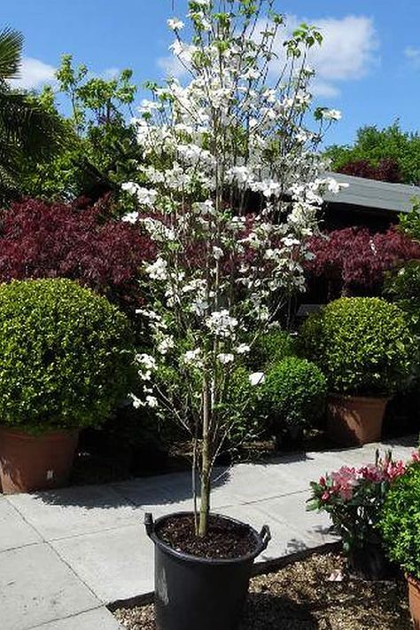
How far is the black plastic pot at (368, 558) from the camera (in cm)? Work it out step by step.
Edge pixels: (349, 564), (392, 564)
Actual size ~ 25.6 cm
Apparent size = 392 - 349 = 43 px
Focal length ~ 660 px
Distance from the camera = focal length * actual size / apparent size = 660 * 25.6 / 43 = 392.9 cm
